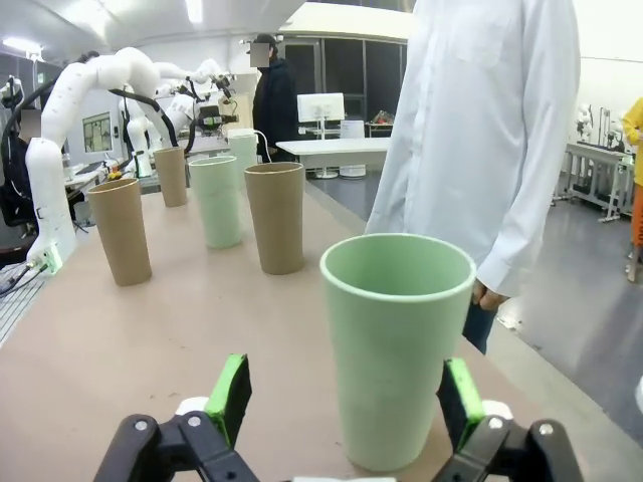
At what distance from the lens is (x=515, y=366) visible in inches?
59.21

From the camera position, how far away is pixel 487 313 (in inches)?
30.44

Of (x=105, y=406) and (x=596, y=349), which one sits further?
(x=596, y=349)

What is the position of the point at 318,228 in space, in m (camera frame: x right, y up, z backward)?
(-0.006, 0.051, -0.742)

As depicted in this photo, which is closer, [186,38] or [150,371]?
[150,371]

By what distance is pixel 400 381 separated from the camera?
18.9 centimetres

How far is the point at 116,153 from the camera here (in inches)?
115.60

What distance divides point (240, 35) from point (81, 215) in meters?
4.670

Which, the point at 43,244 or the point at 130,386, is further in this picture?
the point at 43,244

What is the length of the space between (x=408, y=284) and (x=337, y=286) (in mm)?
85

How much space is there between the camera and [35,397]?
28.3 centimetres

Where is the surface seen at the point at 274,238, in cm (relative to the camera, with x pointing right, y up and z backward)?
(-6.8, 2.1, -52.2)

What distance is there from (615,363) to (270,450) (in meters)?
1.974

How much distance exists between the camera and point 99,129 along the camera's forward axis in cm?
288.2

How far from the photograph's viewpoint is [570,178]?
4149 mm

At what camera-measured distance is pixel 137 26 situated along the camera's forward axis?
13.418ft

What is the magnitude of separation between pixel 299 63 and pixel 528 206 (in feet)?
21.099
